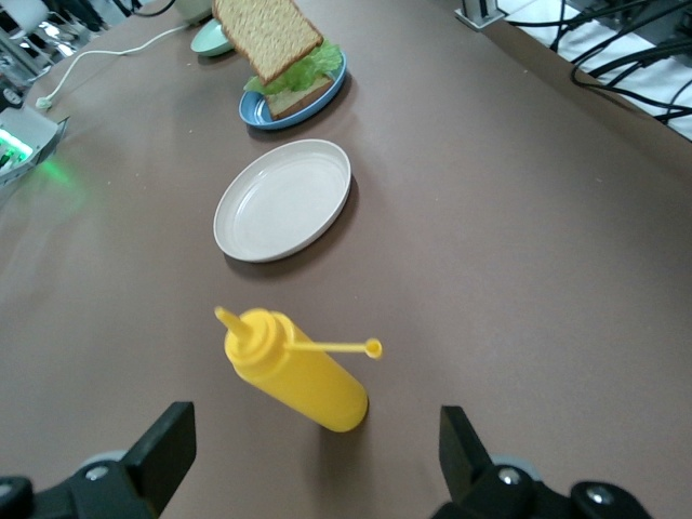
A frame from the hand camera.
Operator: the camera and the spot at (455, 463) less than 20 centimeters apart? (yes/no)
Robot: Yes
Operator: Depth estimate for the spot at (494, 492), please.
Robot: Approx. 9.8 centimeters
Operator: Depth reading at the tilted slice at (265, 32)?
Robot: Approx. 61.5 centimeters
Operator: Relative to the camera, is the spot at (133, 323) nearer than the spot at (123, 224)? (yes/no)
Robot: Yes
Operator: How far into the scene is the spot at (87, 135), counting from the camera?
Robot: Approx. 100.5 centimeters
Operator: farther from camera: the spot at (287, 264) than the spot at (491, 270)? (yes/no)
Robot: Yes
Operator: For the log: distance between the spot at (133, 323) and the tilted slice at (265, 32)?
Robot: Approx. 45.4 centimeters
